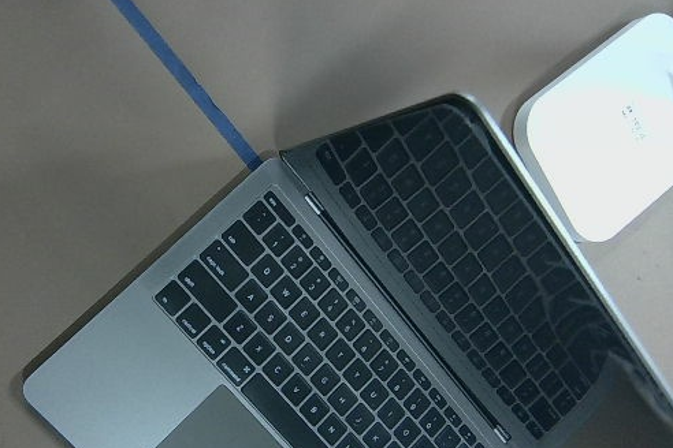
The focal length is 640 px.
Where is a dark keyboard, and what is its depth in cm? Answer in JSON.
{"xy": [263, 302], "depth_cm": 41.3}
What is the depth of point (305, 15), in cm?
41.6
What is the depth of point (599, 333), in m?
0.255
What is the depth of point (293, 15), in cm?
41.4
